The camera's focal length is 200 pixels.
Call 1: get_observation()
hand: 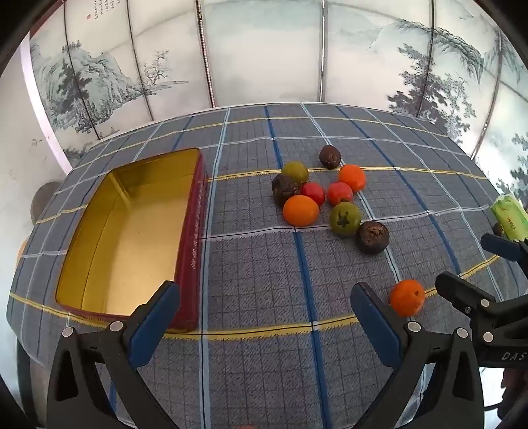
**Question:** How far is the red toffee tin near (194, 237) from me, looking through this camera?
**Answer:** 19.7 cm.

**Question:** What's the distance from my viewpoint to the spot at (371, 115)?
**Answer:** 47.1 cm.

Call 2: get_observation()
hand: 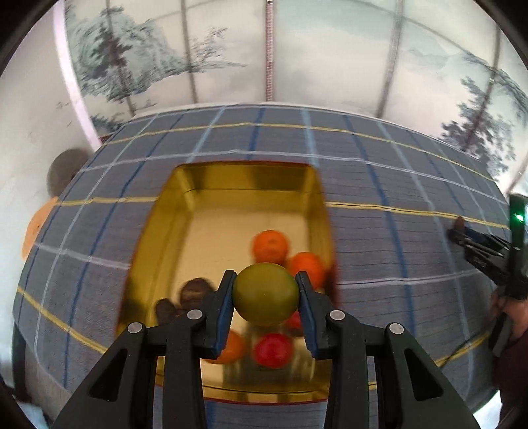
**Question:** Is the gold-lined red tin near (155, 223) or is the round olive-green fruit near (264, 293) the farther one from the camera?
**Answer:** The gold-lined red tin.

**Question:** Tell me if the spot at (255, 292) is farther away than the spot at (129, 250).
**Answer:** No.

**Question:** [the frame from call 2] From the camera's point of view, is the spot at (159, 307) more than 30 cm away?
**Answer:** No.

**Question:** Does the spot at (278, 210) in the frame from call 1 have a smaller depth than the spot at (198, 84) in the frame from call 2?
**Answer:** Yes.

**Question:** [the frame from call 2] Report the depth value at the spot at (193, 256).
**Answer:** 21.0 cm.

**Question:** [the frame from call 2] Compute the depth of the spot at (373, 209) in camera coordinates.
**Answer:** 25.0 cm.

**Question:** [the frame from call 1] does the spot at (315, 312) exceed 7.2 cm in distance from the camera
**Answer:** Yes.

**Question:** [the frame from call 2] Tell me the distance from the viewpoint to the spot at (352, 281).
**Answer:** 19.1 cm.

